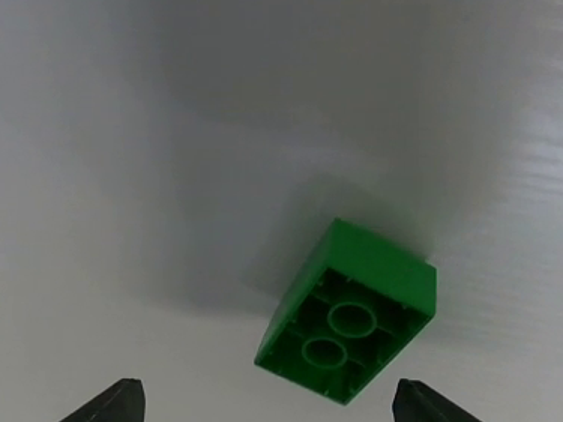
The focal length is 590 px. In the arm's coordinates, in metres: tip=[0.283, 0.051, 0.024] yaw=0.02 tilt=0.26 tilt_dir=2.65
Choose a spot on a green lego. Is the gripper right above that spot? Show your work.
Green lego: pixel (361, 299)
Spot straight below the gripper: (285, 330)
Gap right in the picture: about 0.020 m
Gap up in the picture: about 0.016 m
Picture right, in the arm's axes = (cos(yaw), sin(yaw)) = (cos(0.02), sin(0.02)) = (1.000, 0.020)
Picture up, in the arm's axes = (-sin(yaw), cos(yaw)) = (-0.020, 1.000)
Move = gap right * picture right + gap up * picture up = 0.020 * (1.000, 0.020) + 0.016 * (-0.020, 1.000) = (0.020, 0.016) m
Goal = tip + move = (0.283, 0.051) + (0.020, 0.016) = (0.303, 0.067) m
Distance to move = sqrt(0.020^2 + 0.016^2) = 0.026 m
Lined up (within 0.02 m)? 0.026 >= 0.02, so no
